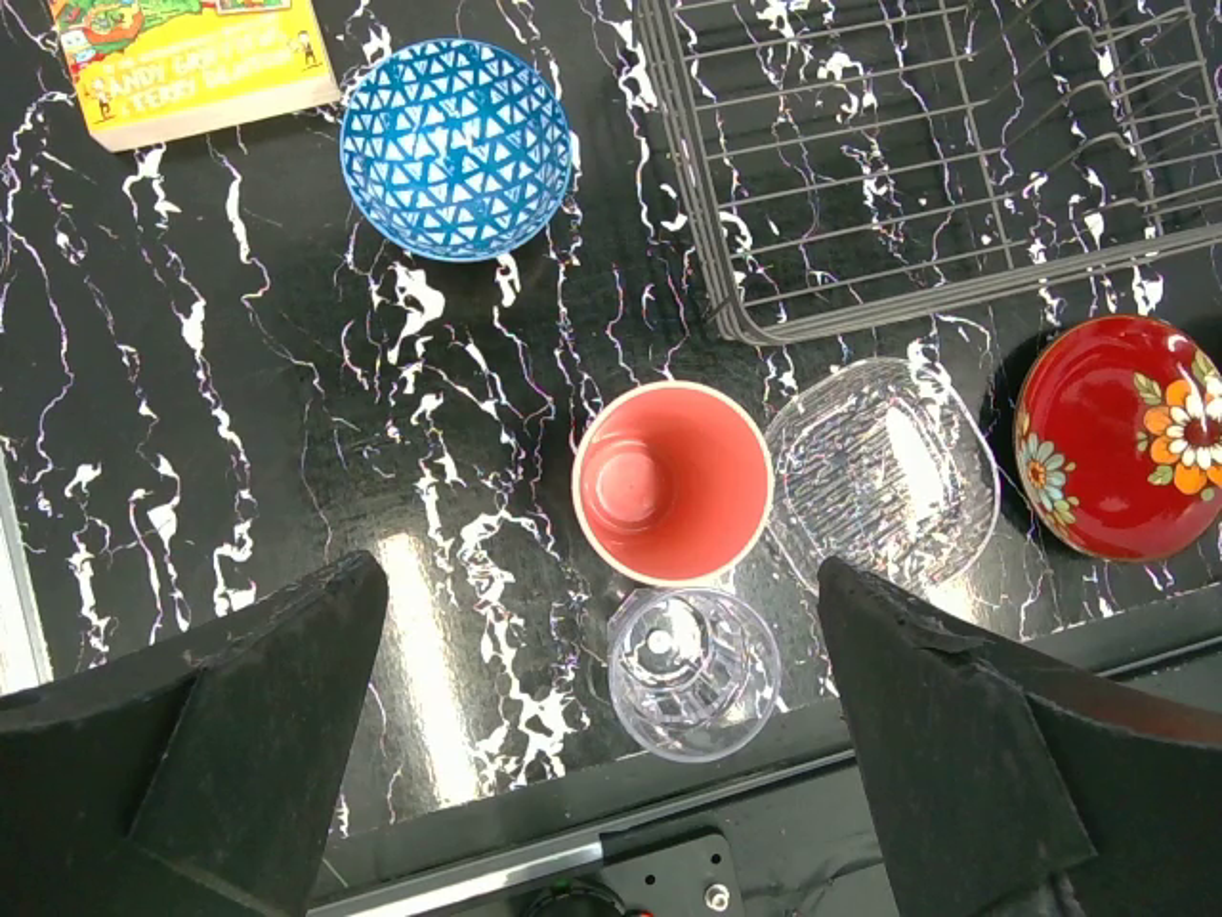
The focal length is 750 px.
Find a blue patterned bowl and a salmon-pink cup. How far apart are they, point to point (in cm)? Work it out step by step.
Blue patterned bowl: at (455, 153), depth: about 42.7 cm
Salmon-pink cup: at (673, 472), depth: about 43.7 cm
Difference in the image plane: about 22.3 cm
Depth difference = 43.7 - 42.7 = 1.0 cm
Straight-line distance = sqrt(difference in the image plane^2 + depth difference^2) = sqrt(22.3^2 + 1.0^2) = 22.3 cm
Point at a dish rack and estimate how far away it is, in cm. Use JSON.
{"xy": [892, 161], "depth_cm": 47.4}
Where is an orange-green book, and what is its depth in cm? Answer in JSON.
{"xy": [163, 67], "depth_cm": 39.7}
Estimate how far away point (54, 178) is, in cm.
41.0
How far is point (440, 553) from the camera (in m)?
0.429
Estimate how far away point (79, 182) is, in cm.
41.2
